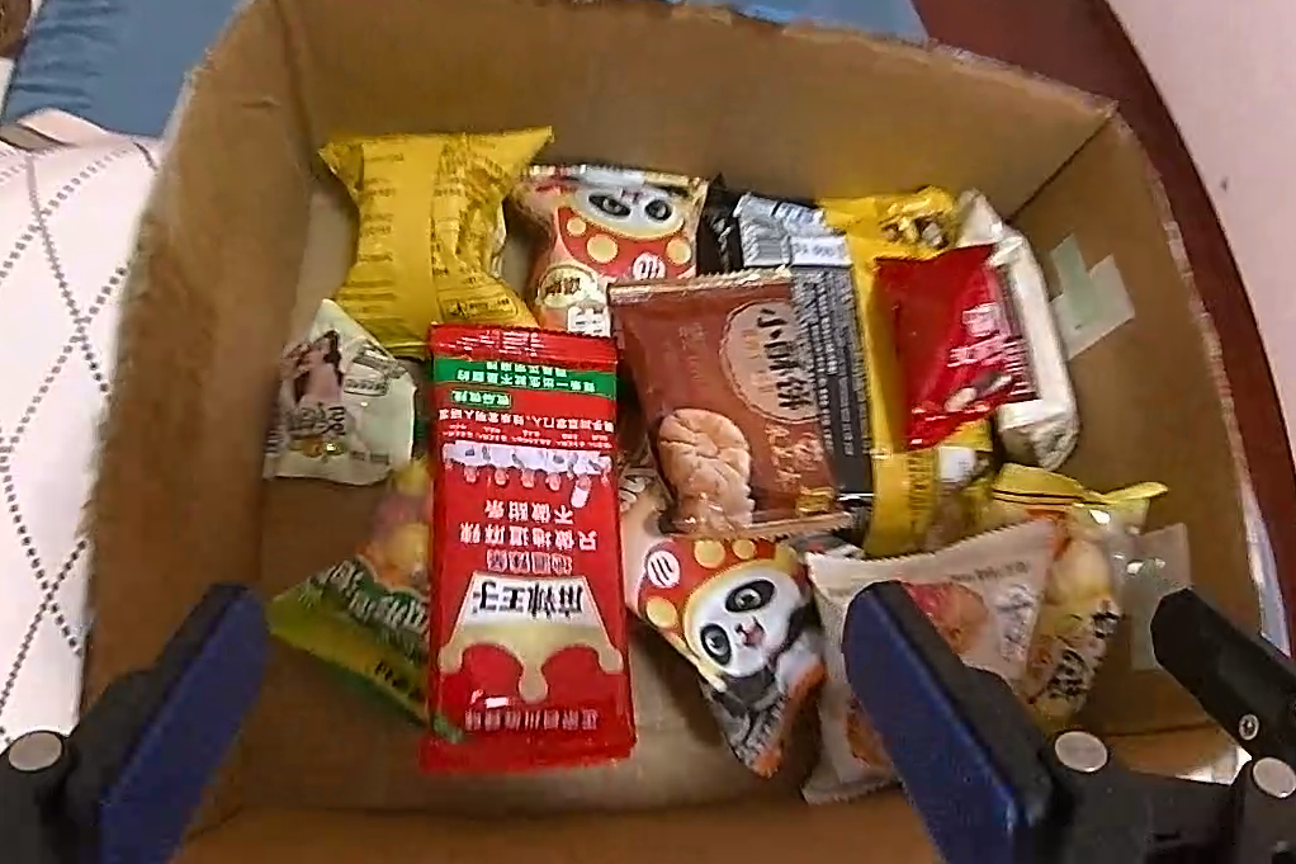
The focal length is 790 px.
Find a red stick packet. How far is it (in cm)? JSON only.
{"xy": [529, 671], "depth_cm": 19.2}
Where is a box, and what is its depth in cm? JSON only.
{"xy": [325, 820], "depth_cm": 18.9}
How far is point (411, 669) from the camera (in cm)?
20.5
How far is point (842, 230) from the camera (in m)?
0.26
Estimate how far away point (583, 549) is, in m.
0.21
